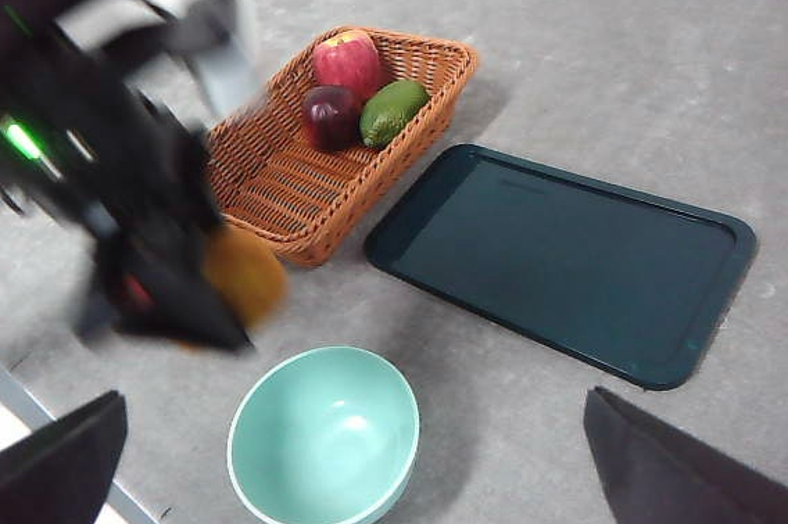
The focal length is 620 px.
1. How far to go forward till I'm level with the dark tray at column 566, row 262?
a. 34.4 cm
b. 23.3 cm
a.
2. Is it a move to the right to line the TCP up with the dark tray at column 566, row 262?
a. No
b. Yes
b.
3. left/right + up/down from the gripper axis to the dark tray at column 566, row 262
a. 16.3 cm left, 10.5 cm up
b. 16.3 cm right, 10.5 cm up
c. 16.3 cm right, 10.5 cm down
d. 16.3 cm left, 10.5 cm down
c.
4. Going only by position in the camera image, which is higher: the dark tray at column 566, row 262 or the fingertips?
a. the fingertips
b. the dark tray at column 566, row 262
b.
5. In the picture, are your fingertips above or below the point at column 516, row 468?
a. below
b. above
b.
